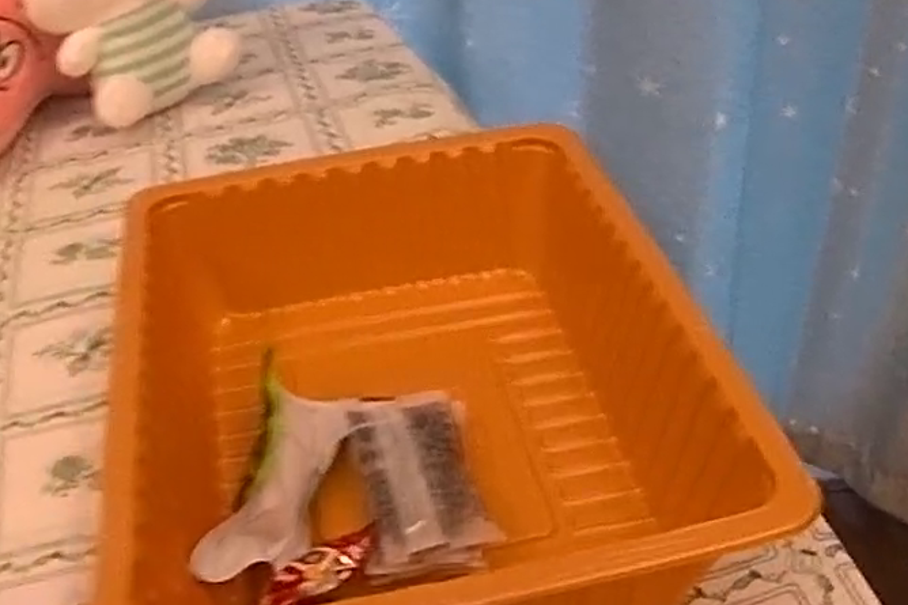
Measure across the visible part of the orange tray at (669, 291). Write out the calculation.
Real span ≈ 21.7 cm
Edge pixels: (104, 456), (732, 356)
Span in pixels = sqrt((732 - 104)^2 + (456 - 356)^2) = 636 px
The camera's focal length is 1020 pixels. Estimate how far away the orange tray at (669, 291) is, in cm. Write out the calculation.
Depth = focal length * real span / span in pixels = 1020 * 21.7 / 636 = 34.8 cm
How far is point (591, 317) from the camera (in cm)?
42.7
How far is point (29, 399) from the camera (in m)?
0.470
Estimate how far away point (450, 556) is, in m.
0.352
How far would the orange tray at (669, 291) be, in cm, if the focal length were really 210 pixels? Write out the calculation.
Depth = focal length * real span / span in pixels = 210 * 21.7 / 636 = 7.2 cm
